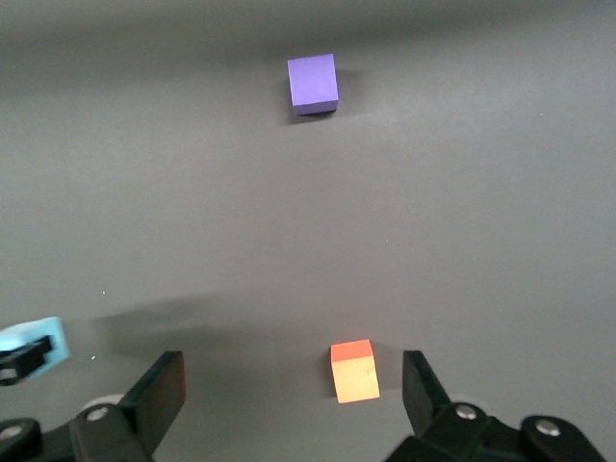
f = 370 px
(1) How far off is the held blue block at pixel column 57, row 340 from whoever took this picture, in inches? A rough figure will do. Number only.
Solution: 19
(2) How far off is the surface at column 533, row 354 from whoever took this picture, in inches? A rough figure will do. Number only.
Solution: 23
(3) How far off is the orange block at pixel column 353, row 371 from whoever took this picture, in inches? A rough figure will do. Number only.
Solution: 21
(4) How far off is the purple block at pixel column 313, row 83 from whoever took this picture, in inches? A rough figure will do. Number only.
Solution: 19
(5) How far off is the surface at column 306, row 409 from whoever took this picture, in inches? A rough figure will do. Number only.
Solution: 24
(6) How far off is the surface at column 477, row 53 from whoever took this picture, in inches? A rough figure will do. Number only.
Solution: 21
